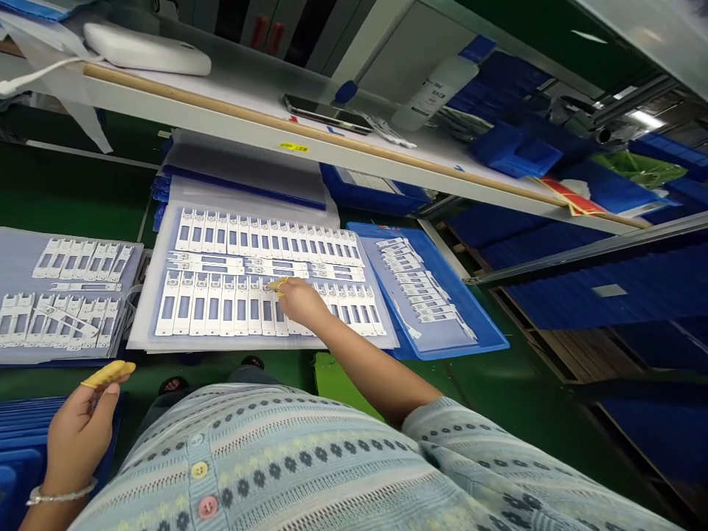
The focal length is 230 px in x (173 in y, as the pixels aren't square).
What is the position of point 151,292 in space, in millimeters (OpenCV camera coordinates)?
(-317, 62, 291)

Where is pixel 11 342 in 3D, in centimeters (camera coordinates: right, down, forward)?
(-62.7, 20.6, 22.1)

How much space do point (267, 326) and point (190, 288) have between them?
0.542 ft

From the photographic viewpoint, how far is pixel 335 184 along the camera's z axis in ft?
3.75

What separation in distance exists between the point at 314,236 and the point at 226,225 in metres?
0.23

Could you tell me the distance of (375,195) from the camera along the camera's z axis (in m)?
1.35

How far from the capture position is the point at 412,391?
1.162 feet

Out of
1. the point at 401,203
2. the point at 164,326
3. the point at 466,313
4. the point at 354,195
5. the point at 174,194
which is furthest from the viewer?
the point at 401,203

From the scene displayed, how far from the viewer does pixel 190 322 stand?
306mm

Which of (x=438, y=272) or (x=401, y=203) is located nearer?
(x=438, y=272)

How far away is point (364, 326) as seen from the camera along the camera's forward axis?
541mm

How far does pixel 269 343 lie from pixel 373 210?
116.5 centimetres

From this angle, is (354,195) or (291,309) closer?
(291,309)

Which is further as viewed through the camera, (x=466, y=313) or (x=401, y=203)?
(x=401, y=203)

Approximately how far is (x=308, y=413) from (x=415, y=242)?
990 millimetres

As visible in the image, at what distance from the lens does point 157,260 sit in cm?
32.0

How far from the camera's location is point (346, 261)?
2.031ft

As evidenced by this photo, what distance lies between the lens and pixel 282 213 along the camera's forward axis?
62.0 cm

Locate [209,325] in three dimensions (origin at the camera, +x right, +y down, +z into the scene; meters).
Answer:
(-0.224, 0.135, 0.326)

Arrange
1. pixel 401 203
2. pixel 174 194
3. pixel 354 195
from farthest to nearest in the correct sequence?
pixel 401 203 > pixel 354 195 > pixel 174 194

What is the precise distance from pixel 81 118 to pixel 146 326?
41.2 cm

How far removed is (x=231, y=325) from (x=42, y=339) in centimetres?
41.2

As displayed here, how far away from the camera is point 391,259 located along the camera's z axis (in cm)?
97.1
